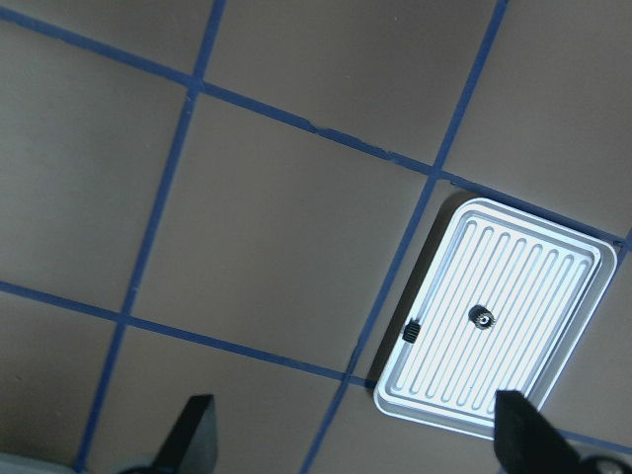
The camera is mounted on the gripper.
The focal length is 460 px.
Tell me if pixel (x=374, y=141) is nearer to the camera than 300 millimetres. No.
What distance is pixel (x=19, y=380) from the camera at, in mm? 465 millimetres.
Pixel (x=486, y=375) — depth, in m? 0.522 metres.
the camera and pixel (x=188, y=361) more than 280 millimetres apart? Yes.
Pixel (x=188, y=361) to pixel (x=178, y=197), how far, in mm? 174 millimetres.
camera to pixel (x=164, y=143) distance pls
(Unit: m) 0.418 metres.
